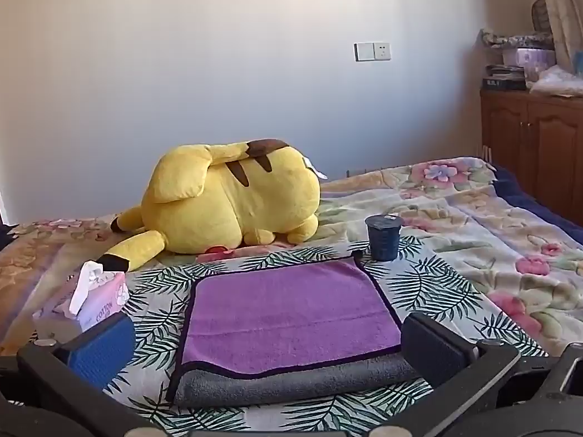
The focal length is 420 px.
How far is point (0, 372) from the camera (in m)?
0.081
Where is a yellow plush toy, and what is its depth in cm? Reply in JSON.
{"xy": [227, 202], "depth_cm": 83.5}
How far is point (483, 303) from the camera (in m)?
0.518
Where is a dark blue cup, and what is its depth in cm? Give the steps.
Location: (383, 236)
Opposite edges: (383, 214), (383, 262)
Apparent size = 262 - 214 = 48 px
Real size: about 8.1 cm
Distance = focal length * real size / apparent size = 420 * 8.1 / 48 = 70.9 cm
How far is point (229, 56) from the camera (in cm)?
168.2
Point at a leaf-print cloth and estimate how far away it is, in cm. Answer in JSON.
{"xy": [434, 280], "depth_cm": 60.3}
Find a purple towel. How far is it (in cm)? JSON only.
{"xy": [289, 313], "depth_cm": 55.8}
